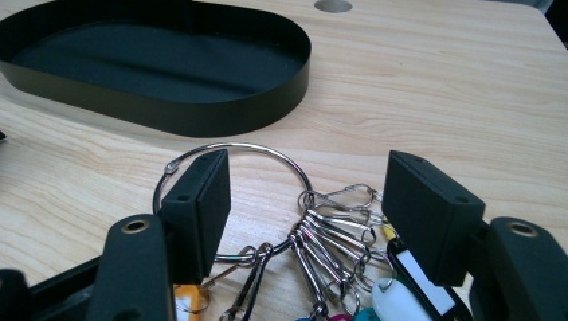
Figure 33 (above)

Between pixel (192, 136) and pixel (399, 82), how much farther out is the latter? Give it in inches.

It's 2.0 inches farther away.

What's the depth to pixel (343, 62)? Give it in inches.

Pixel (343, 62) sits about 11.0 inches away.

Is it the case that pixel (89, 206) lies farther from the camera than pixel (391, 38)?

No.

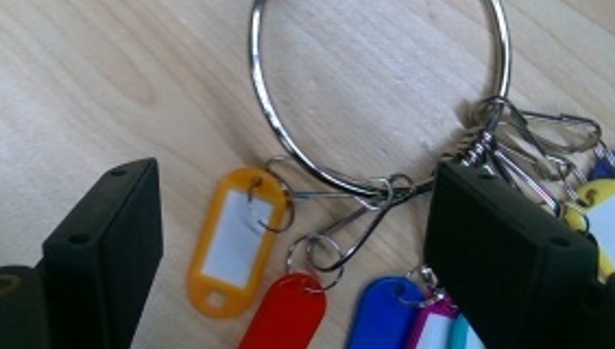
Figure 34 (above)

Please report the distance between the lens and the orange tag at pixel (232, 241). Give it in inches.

That's 5.6 inches.

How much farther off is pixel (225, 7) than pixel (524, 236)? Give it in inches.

Around 2.7 inches deeper.

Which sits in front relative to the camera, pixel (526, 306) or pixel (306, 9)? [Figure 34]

Pixel (526, 306) is nearer.

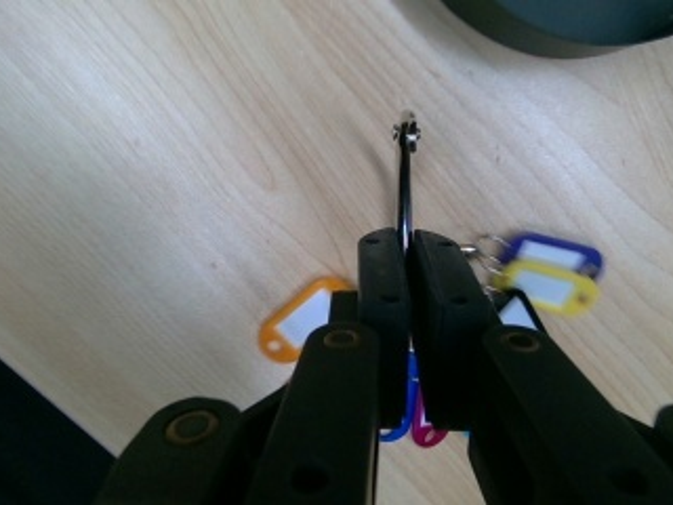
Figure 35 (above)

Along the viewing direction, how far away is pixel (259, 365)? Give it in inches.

Estimated at 8.0 inches.

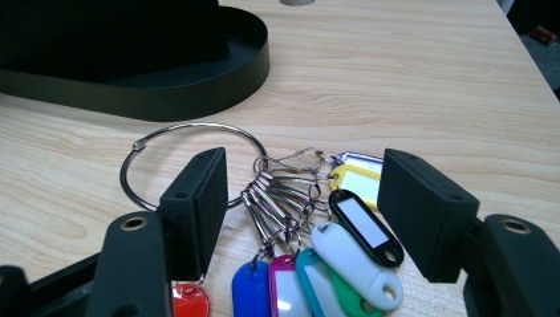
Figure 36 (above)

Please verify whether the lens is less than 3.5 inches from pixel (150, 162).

No.

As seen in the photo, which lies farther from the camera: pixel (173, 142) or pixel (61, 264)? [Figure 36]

Pixel (173, 142).

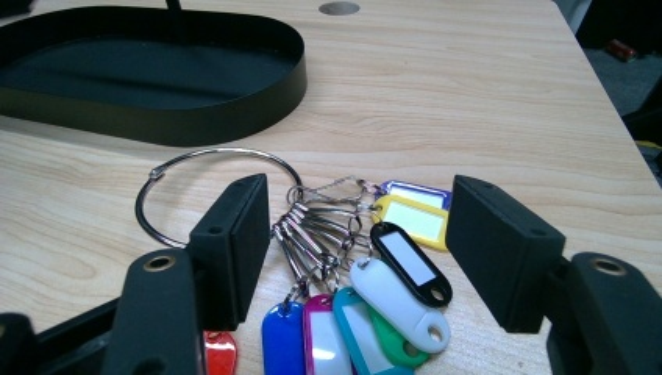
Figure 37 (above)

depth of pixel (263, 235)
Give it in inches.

I'd estimate 3.7 inches.

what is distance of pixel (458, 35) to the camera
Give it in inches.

I'd estimate 13.6 inches.

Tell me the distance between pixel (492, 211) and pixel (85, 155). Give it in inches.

Roughly 9.9 inches.

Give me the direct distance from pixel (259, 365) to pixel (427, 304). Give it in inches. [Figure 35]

Best guess: 5.4 inches.

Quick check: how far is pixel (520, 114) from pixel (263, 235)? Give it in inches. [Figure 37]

The distance is about 8.9 inches.

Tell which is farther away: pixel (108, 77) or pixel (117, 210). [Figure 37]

Probably pixel (108, 77).

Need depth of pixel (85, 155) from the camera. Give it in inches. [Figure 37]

It's roughly 8.9 inches from the lens.

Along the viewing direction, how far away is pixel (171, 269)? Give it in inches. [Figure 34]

Its depth is about 5.6 inches.

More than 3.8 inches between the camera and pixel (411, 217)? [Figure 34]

Yes.

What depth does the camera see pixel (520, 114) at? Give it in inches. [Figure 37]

9.6 inches.

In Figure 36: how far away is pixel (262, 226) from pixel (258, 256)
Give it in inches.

Straight line: 0.7 inches.

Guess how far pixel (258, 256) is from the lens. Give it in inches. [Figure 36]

Somewhere near 5.1 inches.

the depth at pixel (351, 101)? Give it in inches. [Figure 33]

It's about 9.3 inches away.

